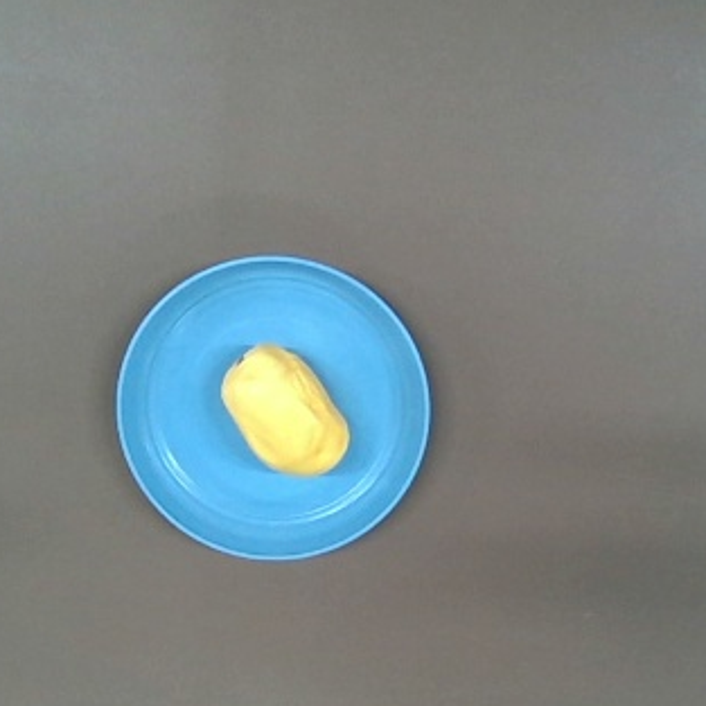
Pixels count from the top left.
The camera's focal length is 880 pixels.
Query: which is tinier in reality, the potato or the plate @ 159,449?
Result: the potato
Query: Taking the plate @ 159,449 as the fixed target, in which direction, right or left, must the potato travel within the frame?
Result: left
